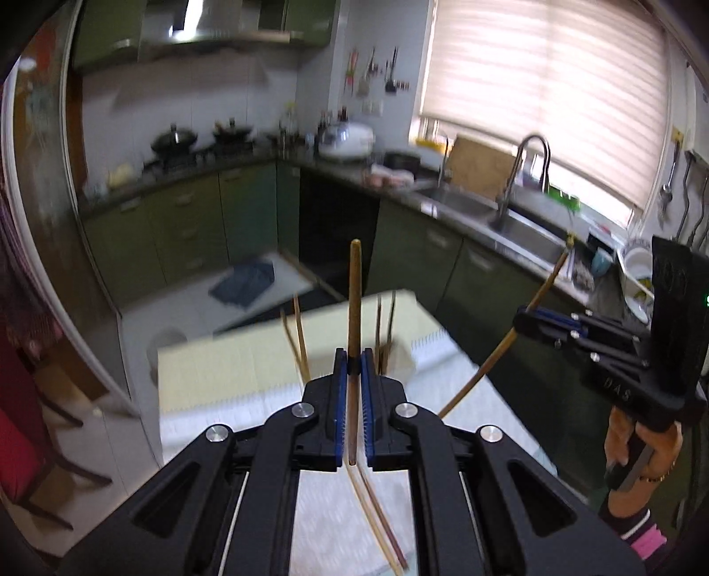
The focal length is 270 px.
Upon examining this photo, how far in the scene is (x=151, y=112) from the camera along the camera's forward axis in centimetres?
114.9

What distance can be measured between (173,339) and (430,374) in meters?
1.13

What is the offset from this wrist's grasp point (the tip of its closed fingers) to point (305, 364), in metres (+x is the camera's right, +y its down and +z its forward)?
(-0.056, 0.053, 0.180)

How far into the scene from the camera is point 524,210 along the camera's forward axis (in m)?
1.11

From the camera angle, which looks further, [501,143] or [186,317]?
[186,317]

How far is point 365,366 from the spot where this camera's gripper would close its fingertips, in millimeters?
25

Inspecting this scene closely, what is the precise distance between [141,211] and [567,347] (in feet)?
5.50

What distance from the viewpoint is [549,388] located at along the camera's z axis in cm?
76.6

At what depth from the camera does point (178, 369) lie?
427 millimetres

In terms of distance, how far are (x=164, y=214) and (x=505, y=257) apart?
5.387 ft

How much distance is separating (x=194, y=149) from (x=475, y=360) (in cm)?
218.7

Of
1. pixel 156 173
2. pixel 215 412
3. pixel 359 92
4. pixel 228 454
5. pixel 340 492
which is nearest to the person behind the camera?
pixel 228 454

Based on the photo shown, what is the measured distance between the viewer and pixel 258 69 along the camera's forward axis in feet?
4.87

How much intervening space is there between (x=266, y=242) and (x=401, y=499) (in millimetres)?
1844

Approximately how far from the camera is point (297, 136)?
179.9 centimetres

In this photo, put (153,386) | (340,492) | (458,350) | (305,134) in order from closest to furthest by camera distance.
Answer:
(340,492) → (458,350) → (153,386) → (305,134)

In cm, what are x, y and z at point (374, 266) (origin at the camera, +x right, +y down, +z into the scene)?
(10.3, -11.2, 129.1)

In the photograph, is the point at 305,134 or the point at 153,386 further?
the point at 305,134

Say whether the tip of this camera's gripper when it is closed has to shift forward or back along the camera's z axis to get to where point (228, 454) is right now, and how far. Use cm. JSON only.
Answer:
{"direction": "back", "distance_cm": 7.4}

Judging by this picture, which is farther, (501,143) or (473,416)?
(501,143)

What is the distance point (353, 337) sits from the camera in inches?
4.90

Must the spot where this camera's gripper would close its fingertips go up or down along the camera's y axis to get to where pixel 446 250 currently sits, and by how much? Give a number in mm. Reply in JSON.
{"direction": "up", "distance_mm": 182}

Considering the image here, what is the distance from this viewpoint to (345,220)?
131.1cm

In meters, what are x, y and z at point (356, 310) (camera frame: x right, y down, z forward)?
(0.002, 0.010, 0.129)

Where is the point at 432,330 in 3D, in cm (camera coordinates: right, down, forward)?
(17.8, 9.0, 58.5)

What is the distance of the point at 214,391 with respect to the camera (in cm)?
40.8

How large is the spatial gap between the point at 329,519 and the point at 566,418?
983mm
